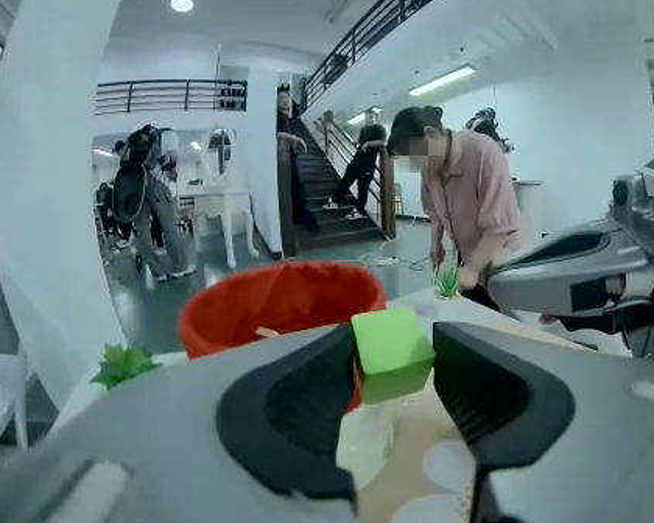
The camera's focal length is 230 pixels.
Out of the green block seen at (393, 354) and the orange container seen at (260, 313), which one is the farther away? Answer: It's the orange container.
how far behind pixel (541, 257), depth-wise, is pixel (391, 182)? Answer: Estimated 274.7 cm.
Tell which is farther away: pixel (376, 336) or pixel (386, 100). Answer: Pixel (386, 100) is the farther one.
Tell me the distance from the viewpoint to pixel (590, 291). Answer: Estimated at 7.9 cm.
Is pixel (354, 344) located more distant from the camera compared to pixel (376, 58)? Yes or no? Answer: No.
Measure the orange container seen at (260, 313) to pixel (354, 344), straight line. Answer: Looks like 20.1 cm.
